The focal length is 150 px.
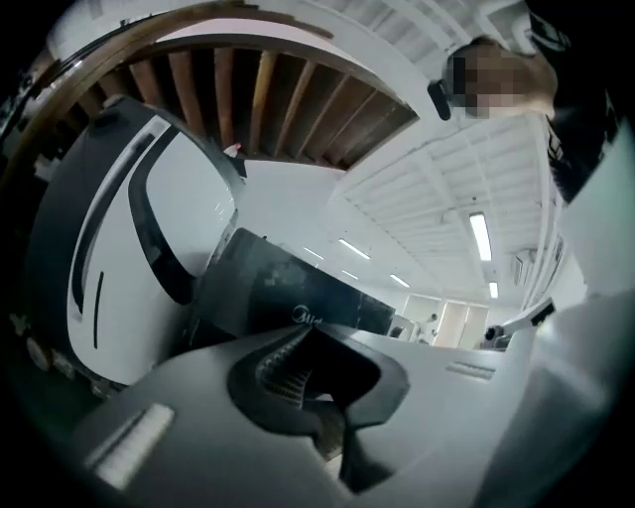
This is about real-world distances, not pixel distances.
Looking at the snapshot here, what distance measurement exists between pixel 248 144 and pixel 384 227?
3.196m

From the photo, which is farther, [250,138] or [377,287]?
[377,287]

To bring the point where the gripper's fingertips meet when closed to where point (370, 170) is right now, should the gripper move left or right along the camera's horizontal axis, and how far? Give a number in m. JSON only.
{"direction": "right", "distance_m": 0.721}

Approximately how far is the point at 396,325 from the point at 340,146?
6.423 feet

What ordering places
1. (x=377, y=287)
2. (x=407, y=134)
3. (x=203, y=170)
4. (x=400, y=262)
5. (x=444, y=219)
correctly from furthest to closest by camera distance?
(x=377, y=287), (x=400, y=262), (x=444, y=219), (x=407, y=134), (x=203, y=170)

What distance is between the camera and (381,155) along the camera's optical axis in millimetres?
1475

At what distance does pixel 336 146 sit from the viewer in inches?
64.68

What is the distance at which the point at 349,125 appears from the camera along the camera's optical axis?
4.262 ft

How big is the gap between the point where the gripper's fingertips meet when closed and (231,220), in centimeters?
127.3

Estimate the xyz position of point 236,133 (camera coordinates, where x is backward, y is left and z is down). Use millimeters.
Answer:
(-1191, 797, -1202)

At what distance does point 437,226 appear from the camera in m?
2.403

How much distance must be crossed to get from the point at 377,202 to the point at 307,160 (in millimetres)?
1609

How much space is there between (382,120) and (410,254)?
3631 millimetres

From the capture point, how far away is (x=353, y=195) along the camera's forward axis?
2.832 meters

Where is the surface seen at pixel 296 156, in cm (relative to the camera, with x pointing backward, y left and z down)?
(-168.9, 23.4, -119.1)

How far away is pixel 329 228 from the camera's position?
451.9cm

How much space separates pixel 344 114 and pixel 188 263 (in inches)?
63.97

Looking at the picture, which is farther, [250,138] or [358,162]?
[358,162]

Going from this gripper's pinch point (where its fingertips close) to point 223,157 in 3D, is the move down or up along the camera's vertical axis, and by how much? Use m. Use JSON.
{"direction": "up", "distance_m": 0.363}

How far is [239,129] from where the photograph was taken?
3.719 feet

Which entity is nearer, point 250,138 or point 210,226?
point 210,226

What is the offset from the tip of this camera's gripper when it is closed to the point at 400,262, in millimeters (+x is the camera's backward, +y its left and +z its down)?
(-4409, -2796, 320)

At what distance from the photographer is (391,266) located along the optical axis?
508.8 cm

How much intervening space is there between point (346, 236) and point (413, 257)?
81.47 inches

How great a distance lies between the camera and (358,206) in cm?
311.9

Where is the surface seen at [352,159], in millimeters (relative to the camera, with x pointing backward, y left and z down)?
(-1891, -535, -1300)

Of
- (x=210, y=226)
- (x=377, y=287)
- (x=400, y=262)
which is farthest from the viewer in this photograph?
(x=377, y=287)
